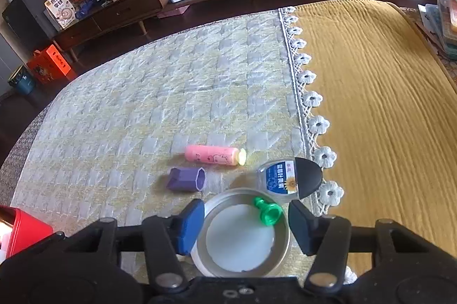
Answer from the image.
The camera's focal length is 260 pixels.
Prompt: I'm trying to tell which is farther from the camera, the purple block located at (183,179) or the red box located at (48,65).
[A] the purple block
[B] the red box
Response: B

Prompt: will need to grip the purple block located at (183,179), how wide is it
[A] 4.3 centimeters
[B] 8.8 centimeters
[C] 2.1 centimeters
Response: C

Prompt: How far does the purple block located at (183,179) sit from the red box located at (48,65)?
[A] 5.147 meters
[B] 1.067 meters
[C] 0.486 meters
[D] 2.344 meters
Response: D

